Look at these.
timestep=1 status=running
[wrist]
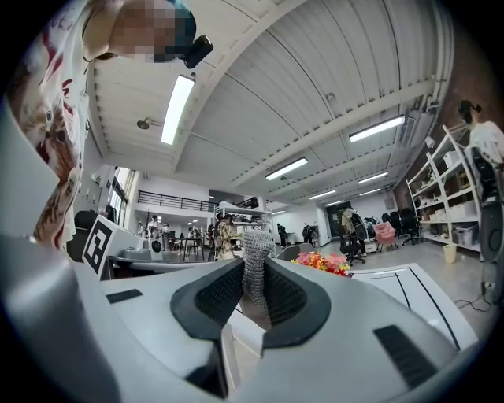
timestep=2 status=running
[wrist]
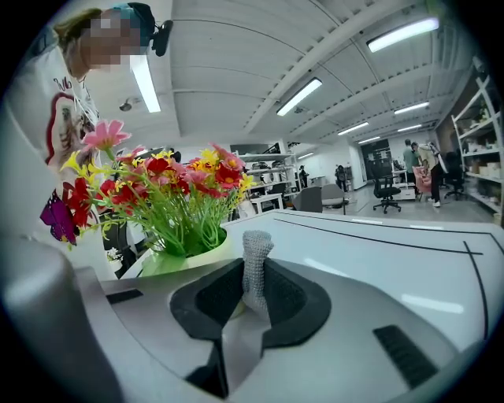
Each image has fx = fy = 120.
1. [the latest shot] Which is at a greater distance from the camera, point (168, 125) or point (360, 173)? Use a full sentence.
From the camera's viewpoint, the farther of point (168, 125) and point (360, 173) is point (360, 173).
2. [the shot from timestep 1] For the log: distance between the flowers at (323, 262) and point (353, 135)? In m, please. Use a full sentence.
A straight line from the flowers at (323, 262) to point (353, 135) would be 2.6 m long.
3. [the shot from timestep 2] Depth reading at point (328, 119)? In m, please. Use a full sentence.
The distance between the lens and point (328, 119) is 3.1 m.
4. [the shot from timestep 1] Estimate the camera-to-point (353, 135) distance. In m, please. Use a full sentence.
Along the camera's viewing axis, point (353, 135) is 1.7 m out.
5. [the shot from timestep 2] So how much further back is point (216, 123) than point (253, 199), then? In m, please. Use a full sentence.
Point (216, 123) sits deeper in the scene than point (253, 199), by 0.6 m.
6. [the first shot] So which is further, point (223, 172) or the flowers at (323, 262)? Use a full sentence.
Of point (223, 172) and the flowers at (323, 262), the one with the larger depth is point (223, 172).
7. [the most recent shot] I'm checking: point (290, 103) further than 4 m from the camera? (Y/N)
N
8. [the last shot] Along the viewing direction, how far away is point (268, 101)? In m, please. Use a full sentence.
Point (268, 101) is at a depth of 2.2 m.
